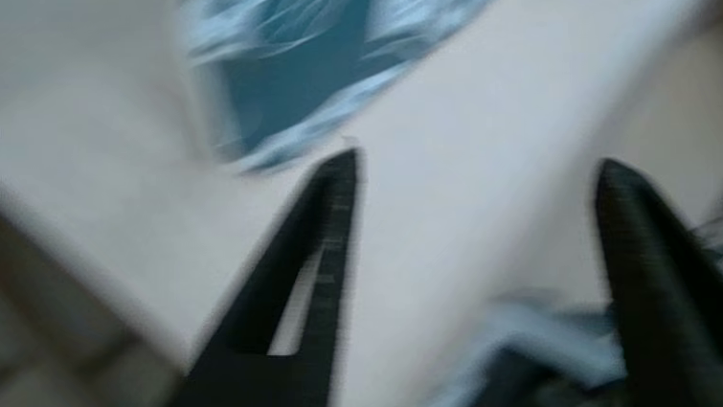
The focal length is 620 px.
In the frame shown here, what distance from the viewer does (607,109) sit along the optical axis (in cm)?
33.3

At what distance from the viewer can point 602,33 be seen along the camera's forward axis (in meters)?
0.352

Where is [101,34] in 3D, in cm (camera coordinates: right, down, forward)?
(-11.1, -7.3, 28.2)

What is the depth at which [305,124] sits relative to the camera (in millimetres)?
261

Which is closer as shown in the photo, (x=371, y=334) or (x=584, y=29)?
(x=371, y=334)

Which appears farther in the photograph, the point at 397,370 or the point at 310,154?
the point at 310,154

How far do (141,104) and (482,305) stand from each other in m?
0.164

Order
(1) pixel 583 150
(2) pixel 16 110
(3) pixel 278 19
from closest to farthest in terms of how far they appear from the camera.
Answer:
(3) pixel 278 19 < (2) pixel 16 110 < (1) pixel 583 150

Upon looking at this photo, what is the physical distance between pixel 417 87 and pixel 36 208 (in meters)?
0.166

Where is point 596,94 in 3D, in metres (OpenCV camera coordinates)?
(0.127, -0.059, 0.327)

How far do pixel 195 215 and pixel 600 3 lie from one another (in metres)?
0.269

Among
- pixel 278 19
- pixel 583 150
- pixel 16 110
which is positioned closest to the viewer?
pixel 278 19

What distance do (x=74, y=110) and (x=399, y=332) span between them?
15.6cm

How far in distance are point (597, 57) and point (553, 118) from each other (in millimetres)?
60

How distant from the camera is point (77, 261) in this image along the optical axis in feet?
0.761

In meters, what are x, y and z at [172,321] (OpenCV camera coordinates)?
(-0.065, 0.041, 0.227)

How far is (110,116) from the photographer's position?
0.862 ft

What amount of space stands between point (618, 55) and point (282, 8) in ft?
0.721

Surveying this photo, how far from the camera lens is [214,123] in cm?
22.9

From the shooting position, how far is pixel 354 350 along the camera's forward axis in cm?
23.3

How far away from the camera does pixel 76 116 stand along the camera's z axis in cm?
26.0

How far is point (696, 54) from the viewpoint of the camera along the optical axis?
5.035ft

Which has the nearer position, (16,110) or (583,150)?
(16,110)
